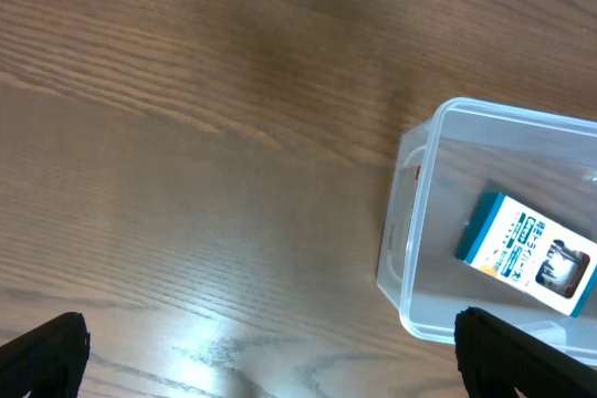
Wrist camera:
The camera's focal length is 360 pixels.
the container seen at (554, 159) L/R of the gripper ... right
remaining TCP advance to the container (centimeters) ... 28.8
